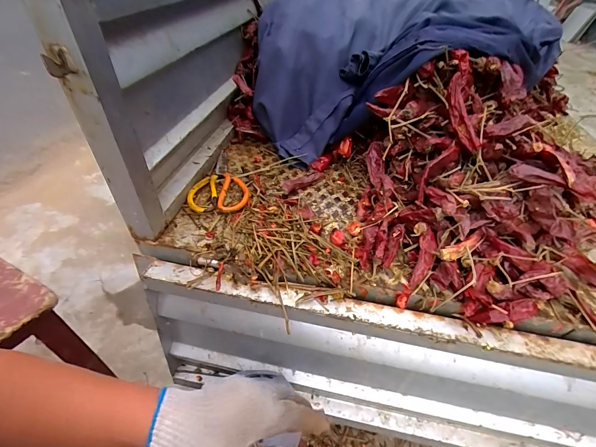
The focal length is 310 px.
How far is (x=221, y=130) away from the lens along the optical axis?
2.299 ft

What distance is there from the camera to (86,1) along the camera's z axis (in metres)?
0.28

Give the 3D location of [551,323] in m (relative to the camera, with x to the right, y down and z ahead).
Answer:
(0.337, 0.133, 0.406)

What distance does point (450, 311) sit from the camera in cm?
42.7

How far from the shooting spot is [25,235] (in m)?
1.29

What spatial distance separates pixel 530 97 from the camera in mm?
911

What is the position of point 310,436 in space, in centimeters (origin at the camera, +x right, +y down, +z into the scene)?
(3.0, 53.2, 76.2)

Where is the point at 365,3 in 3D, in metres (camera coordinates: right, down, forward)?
(0.175, -0.573, 0.794)

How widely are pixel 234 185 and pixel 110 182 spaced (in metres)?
0.22

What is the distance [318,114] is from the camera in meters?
0.68

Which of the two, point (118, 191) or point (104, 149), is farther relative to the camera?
point (118, 191)

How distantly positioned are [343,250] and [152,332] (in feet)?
2.71

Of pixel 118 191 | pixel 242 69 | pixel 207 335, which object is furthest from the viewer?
pixel 242 69

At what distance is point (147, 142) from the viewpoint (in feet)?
1.40

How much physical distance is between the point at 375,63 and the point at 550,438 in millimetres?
743

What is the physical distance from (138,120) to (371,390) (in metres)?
0.54

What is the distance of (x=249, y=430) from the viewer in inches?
11.11

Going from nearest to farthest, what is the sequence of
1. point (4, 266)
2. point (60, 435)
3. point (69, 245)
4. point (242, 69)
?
point (60, 435)
point (4, 266)
point (242, 69)
point (69, 245)

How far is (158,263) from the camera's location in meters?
0.45

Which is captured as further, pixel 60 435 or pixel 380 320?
pixel 380 320

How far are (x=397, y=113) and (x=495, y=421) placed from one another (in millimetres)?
523

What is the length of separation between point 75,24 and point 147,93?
13.5 cm

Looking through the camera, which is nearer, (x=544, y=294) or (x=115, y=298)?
(x=544, y=294)
